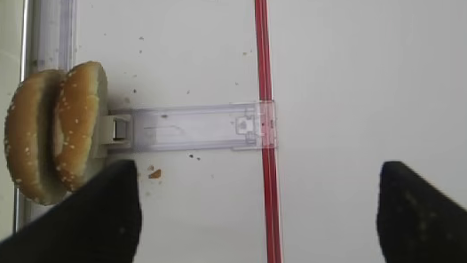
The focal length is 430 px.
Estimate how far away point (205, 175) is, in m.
0.344
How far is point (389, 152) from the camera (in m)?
0.347
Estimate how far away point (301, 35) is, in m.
0.365
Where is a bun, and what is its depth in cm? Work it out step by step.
Pixel: (29, 114)
Endpoints: (33, 74), (35, 202)
Span in pixels = √((35 - 33)² + (202 - 74)²) = 128 px
Real span ≈ 7.8 cm
Depth = focal length · real span / span in pixels = 430 · 7.8 / 128 = 26.2 cm
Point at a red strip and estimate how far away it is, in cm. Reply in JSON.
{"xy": [270, 168], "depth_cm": 34.5}
